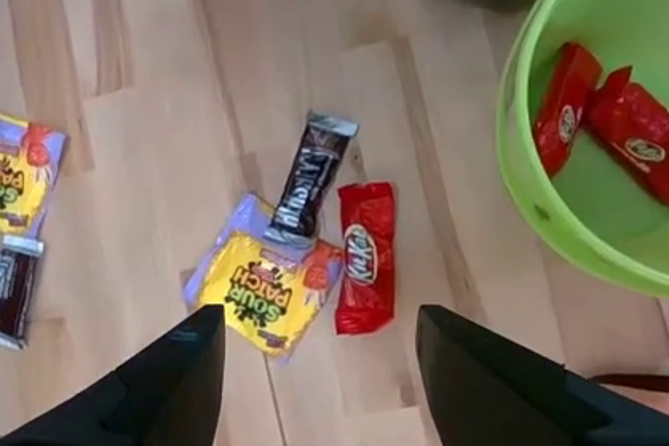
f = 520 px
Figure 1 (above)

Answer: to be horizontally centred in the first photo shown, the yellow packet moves right.
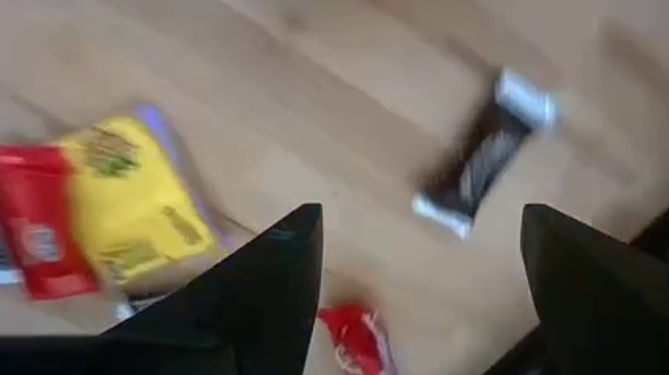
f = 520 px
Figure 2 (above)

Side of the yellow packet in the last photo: left.
